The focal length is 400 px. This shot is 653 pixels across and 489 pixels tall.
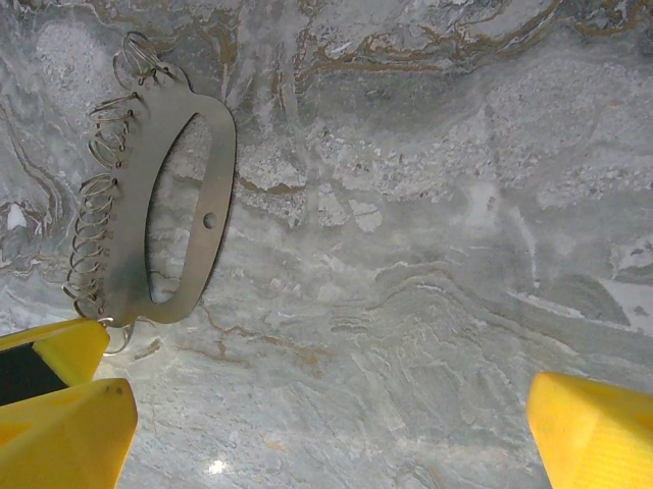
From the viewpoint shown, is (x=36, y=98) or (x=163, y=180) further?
(x=36, y=98)

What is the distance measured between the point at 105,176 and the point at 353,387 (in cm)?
18.9

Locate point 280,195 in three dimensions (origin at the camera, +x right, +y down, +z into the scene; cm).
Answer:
(-2.3, -2.4, 18.9)

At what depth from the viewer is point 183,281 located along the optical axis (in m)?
0.214

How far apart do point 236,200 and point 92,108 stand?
124 millimetres

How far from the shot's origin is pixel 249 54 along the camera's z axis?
19.6cm

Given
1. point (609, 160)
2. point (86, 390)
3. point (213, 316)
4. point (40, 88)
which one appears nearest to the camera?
point (86, 390)

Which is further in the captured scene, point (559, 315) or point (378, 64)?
point (378, 64)

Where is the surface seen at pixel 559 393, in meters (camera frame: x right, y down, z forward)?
(0.049, 0.031, 0.083)

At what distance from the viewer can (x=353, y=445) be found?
0.175 meters

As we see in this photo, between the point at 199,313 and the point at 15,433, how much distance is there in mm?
138

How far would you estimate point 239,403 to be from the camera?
0.200 metres

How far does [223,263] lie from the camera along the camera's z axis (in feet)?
0.665

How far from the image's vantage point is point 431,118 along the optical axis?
0.161m

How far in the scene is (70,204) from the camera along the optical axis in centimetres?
25.1

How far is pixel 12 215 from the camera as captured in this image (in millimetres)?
277

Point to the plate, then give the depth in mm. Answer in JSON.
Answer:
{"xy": [219, 204], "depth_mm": 204}

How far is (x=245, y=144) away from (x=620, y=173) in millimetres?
156
